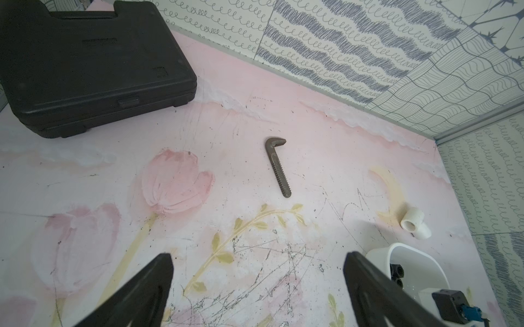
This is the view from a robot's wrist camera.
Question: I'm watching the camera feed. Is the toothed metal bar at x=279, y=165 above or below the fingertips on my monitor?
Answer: above

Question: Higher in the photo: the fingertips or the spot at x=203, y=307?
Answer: the fingertips

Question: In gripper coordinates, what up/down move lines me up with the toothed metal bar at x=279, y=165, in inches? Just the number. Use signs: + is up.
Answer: -4.4

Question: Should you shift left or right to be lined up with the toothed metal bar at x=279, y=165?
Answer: right

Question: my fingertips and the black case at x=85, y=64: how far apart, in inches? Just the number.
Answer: 15.2

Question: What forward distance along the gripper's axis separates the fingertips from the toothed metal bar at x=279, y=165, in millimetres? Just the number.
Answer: 308

